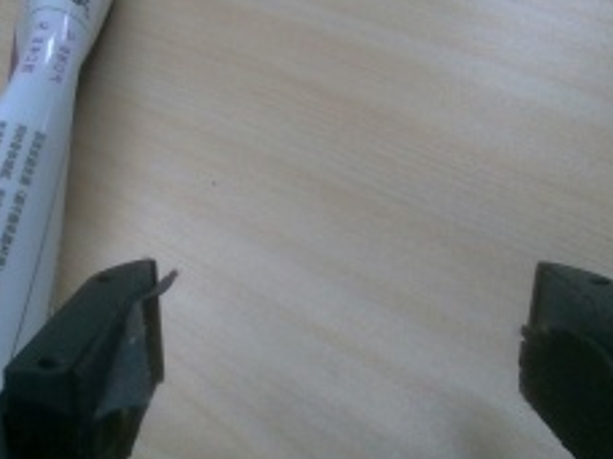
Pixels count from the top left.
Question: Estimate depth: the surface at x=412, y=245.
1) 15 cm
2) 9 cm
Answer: 1)

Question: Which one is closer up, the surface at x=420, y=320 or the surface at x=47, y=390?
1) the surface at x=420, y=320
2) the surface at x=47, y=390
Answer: 2)

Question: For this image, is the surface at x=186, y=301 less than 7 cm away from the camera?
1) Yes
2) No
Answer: 2)

